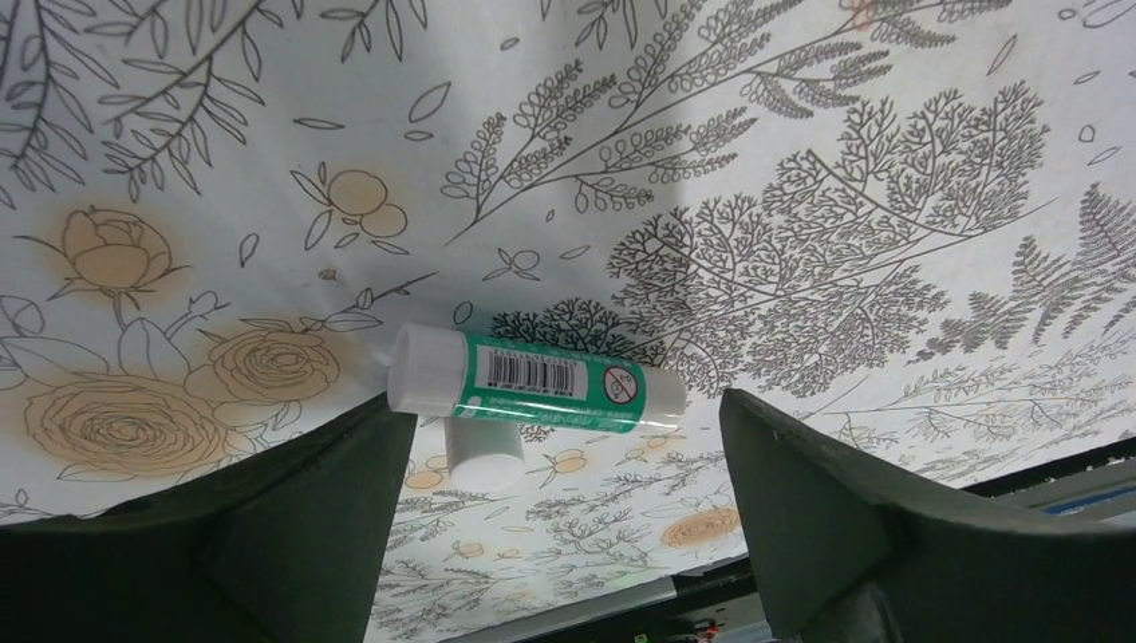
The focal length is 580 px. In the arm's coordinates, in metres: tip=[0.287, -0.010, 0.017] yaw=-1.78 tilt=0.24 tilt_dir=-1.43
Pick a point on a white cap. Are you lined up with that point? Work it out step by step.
White cap: pixel (482, 441)
Spot straight below the gripper: (562, 400)
Gap right in the image ≈ -0.022 m
Gap up in the image ≈ 0.001 m
Image right, in the arm's axes = (cos(yaw), sin(yaw)) = (cos(-1.78), sin(-1.78)) = (-0.208, -0.978)
Image up, in the arm's axes = (-sin(yaw), cos(yaw)) = (0.978, -0.208)
Move = gap right × image right + gap up × image up = -0.022 × (-0.208, -0.978) + 0.001 × (0.978, -0.208) = (0.006, 0.021) m
Target = tip + move = (0.287, -0.010) + (0.006, 0.021) = (0.293, 0.011) m
Length of the move = √(0.006² + 0.021²) = 0.022 m
Lined up (within 0.02 m)? 0.022 ≥ 0.02, so no
